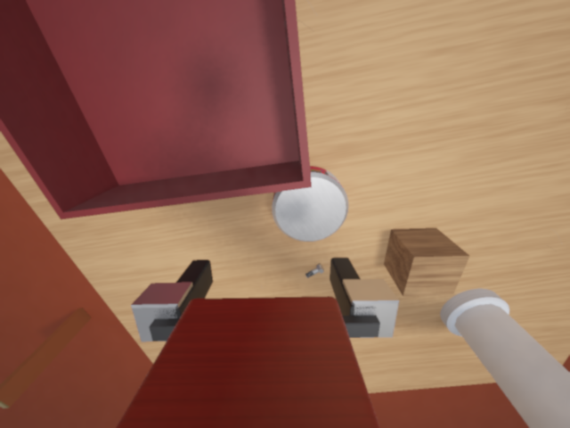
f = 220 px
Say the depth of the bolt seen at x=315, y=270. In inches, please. around 12.2 inches
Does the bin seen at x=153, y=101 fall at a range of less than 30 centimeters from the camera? yep
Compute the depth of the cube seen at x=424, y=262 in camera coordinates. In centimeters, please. around 23.9 centimeters
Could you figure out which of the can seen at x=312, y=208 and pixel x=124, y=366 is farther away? pixel x=124, y=366
